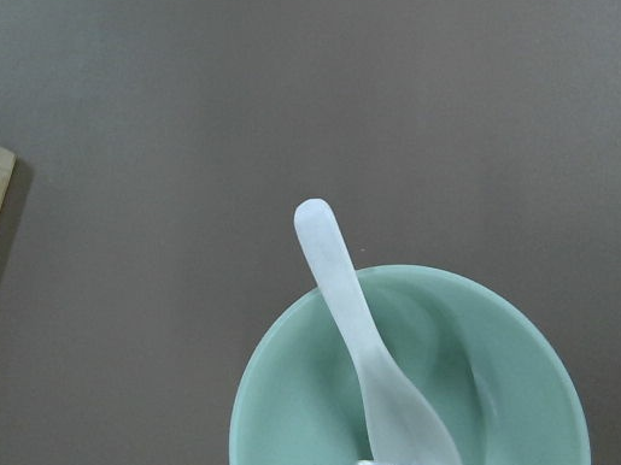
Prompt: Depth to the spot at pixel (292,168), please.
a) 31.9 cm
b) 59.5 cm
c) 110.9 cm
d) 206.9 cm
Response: a)

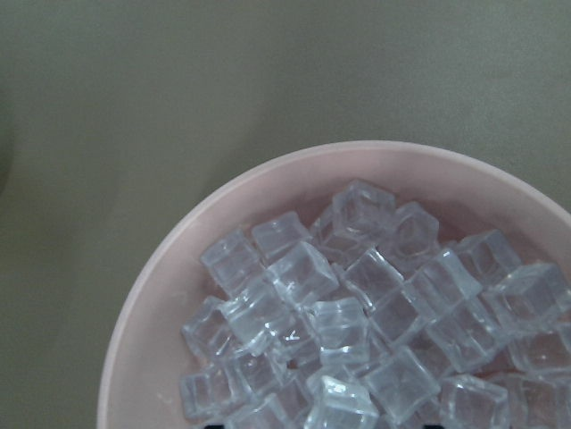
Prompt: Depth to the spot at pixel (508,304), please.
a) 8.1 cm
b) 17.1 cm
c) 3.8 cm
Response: b)

